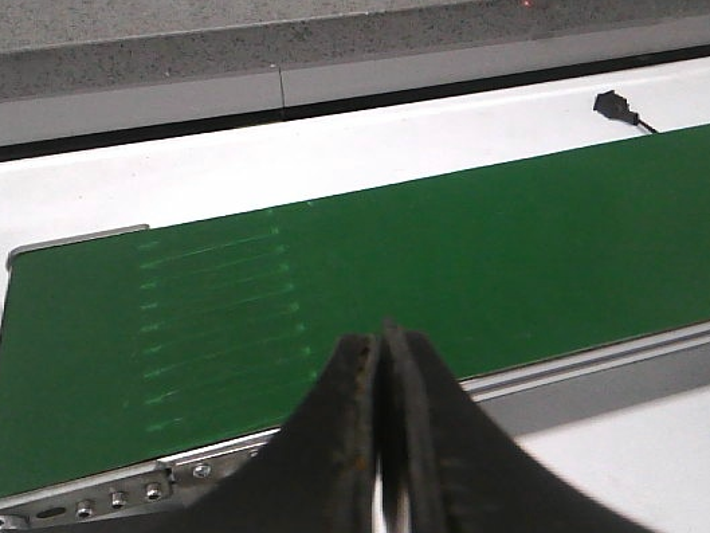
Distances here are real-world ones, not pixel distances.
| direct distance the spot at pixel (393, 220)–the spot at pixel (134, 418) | 17.8cm. |
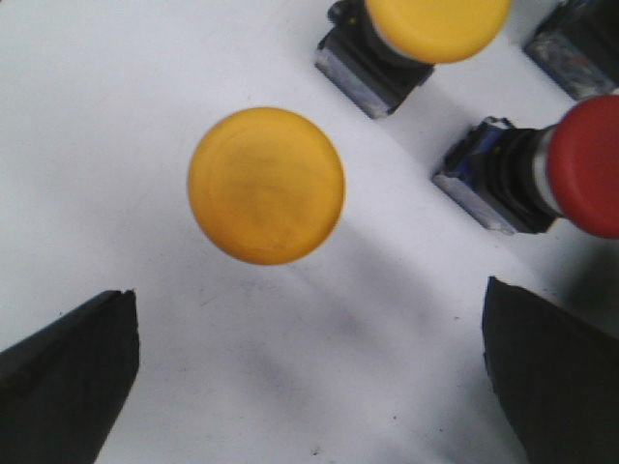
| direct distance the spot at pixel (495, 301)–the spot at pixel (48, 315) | 15.4cm. |
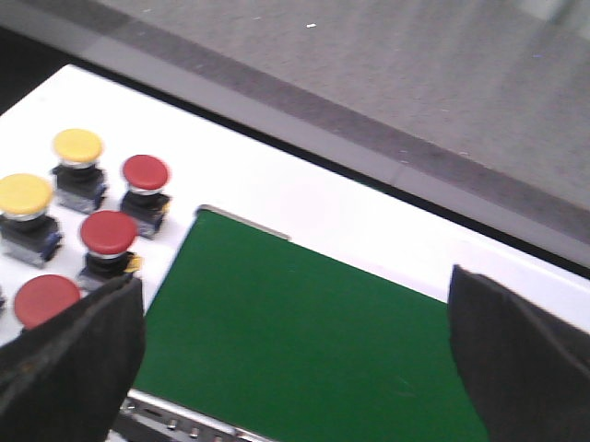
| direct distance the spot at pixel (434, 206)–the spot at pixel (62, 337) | 53.6cm. |
